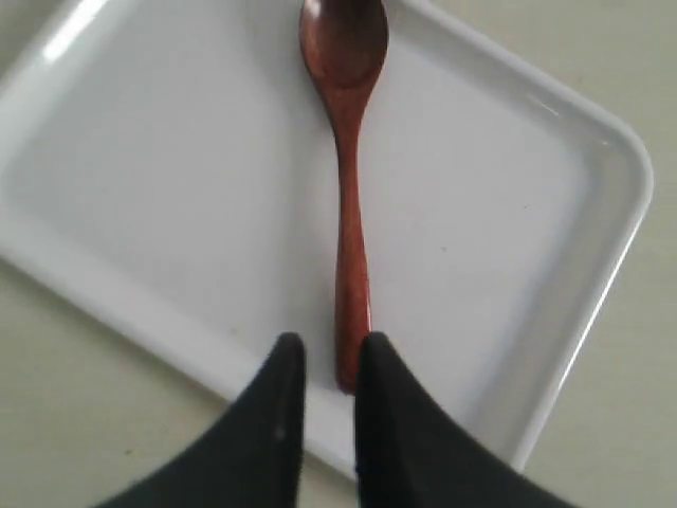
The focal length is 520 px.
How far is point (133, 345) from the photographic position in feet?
0.712

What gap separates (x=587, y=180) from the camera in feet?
0.806

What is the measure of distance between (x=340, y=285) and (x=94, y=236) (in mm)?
106

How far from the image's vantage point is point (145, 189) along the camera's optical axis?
0.227m

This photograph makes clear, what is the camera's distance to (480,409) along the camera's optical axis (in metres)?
0.221

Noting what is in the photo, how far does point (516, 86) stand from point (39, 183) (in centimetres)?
21.9

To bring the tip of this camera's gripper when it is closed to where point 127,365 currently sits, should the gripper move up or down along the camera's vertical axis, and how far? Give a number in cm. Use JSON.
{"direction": "down", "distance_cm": 2.3}

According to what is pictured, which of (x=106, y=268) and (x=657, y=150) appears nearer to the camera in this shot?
(x=106, y=268)

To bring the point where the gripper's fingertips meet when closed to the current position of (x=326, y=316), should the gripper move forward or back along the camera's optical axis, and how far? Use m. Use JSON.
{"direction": "forward", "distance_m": 0.104}

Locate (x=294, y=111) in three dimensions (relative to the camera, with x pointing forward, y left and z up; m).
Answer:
(0.240, 0.019, 0.055)

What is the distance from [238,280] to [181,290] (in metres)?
0.024

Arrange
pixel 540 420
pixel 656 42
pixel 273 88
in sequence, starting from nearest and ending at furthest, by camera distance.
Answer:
pixel 540 420
pixel 273 88
pixel 656 42

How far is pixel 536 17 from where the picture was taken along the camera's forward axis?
0.260 m

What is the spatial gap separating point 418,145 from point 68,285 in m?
0.162

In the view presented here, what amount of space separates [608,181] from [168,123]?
0.203m

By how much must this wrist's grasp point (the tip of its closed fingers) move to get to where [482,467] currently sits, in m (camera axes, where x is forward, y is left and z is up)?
(-0.051, -0.020, 0.001)

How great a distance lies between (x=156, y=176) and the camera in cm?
22.9

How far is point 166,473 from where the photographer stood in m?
0.066

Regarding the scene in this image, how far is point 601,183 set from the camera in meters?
0.244

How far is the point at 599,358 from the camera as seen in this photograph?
0.230m

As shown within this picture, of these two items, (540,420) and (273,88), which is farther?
(273,88)

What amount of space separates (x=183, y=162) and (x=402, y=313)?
117 mm

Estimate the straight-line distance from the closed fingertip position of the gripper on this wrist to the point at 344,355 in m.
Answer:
0.098

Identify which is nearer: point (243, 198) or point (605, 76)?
point (243, 198)

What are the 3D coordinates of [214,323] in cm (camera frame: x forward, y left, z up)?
(21.9, 5.1, -3.8)

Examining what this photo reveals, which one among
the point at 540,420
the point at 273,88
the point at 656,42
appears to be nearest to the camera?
the point at 540,420

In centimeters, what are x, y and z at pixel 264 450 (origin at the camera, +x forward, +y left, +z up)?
(7.2, 1.0, -3.0)
